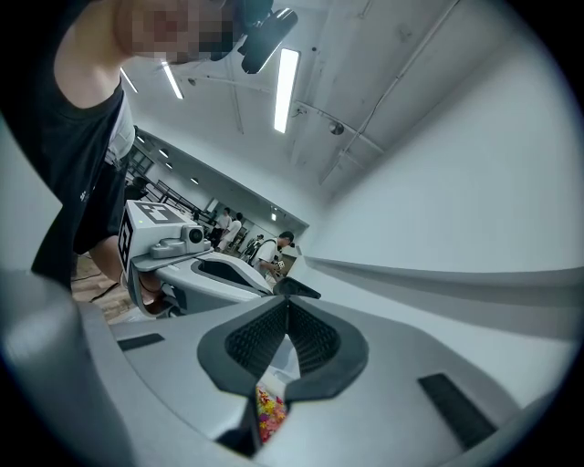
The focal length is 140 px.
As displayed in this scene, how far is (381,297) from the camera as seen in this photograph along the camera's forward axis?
75.6cm

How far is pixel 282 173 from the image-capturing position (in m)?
3.04

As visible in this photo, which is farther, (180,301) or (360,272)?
(360,272)

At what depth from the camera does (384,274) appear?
0.85 meters

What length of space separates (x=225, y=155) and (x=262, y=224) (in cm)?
220.7

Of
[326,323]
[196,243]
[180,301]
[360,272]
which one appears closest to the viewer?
[326,323]

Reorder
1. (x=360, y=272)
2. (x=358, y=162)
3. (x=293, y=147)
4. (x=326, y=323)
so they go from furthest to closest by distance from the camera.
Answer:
1. (x=293, y=147)
2. (x=358, y=162)
3. (x=360, y=272)
4. (x=326, y=323)

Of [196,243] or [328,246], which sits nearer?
[196,243]

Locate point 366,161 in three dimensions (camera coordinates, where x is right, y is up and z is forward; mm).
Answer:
(1185, 1045, 1828)

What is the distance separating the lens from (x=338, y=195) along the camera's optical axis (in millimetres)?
2742

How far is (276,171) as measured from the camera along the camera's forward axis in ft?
9.94

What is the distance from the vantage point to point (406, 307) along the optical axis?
1.813 feet

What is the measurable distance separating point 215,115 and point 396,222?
4.68 m

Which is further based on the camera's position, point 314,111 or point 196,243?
point 314,111

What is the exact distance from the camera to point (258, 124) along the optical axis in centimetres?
261.1

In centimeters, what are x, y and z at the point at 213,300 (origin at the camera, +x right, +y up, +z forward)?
(-6.0, -5.6, 9.4)

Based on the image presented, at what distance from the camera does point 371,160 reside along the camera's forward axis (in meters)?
1.74

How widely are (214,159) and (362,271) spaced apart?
12.332 ft

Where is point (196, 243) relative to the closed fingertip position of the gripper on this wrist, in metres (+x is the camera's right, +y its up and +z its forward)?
(-0.107, 0.037, 0.046)

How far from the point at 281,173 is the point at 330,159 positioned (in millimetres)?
1151

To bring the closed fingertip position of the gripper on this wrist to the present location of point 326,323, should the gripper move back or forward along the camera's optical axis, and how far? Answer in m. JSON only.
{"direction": "back", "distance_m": 0.039}

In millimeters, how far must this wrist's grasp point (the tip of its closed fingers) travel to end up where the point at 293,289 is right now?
846

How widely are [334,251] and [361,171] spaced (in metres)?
1.50

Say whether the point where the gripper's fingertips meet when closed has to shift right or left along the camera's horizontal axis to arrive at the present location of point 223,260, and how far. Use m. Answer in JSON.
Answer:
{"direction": "left", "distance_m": 0.072}

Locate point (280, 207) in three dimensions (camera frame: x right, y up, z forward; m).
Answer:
(-0.182, 0.491, 2.968)

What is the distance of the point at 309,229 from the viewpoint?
114.98 inches

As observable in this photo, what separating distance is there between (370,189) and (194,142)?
13.936 ft
